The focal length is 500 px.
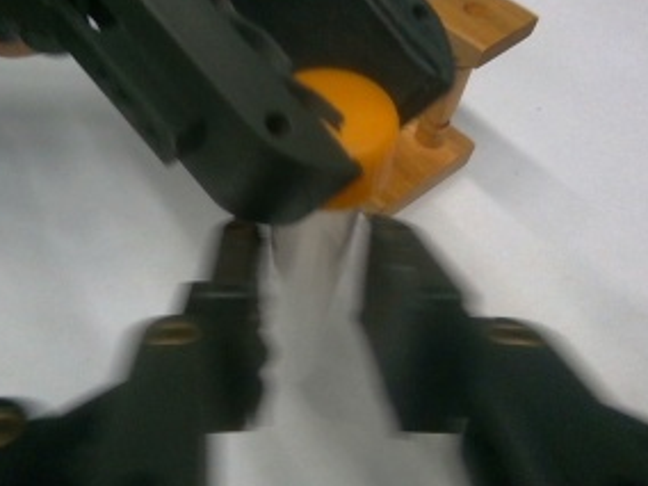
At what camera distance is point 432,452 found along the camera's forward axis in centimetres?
19.1

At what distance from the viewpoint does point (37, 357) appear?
0.191 m

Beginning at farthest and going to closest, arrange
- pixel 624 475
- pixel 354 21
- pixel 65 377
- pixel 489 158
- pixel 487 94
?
pixel 487 94 → pixel 489 158 → pixel 65 377 → pixel 354 21 → pixel 624 475

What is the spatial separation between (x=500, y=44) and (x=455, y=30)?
18mm

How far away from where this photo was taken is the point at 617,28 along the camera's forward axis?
1.155 feet

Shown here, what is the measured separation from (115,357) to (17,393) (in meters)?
0.039

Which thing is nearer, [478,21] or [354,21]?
[354,21]

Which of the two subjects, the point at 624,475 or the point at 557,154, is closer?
the point at 624,475

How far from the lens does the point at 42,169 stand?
242mm

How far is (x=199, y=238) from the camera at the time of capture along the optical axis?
0.230m

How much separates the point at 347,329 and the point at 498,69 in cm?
20.2

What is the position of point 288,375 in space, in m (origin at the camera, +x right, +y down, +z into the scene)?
(-0.015, 0.053, 0.200)

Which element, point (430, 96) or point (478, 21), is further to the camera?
point (478, 21)

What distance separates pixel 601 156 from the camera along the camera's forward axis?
284 millimetres

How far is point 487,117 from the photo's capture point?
0.293m

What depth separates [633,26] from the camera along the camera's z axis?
354 millimetres

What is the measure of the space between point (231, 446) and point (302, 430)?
27 millimetres

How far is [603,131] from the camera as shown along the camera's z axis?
0.296 meters

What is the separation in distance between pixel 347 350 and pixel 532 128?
0.568 feet

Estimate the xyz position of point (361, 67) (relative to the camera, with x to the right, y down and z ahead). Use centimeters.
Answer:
(0.6, -2.8, 7.8)

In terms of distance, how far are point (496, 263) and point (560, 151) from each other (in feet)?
0.289

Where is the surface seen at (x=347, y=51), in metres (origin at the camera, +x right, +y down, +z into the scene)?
(0.004, -0.031, 0.080)

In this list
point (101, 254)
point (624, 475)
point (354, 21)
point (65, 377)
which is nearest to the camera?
point (624, 475)
